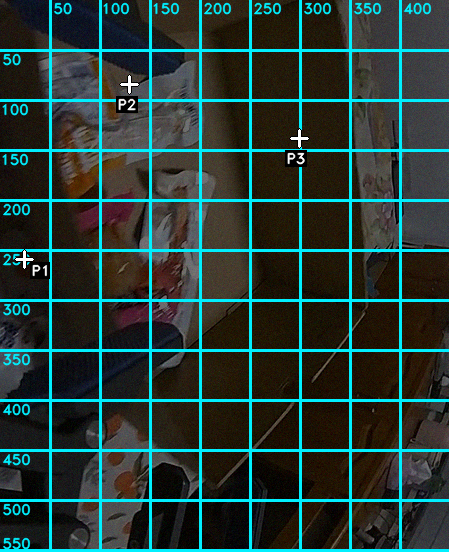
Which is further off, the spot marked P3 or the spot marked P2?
the spot marked P3

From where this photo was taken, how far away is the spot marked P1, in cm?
25.3 cm

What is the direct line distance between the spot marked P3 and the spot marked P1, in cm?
24.3 cm

